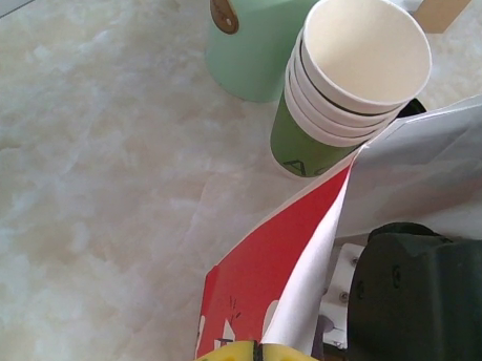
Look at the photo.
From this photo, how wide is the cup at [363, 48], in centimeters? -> 8.6 centimetres
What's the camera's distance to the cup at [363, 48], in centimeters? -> 30.4 centimetres
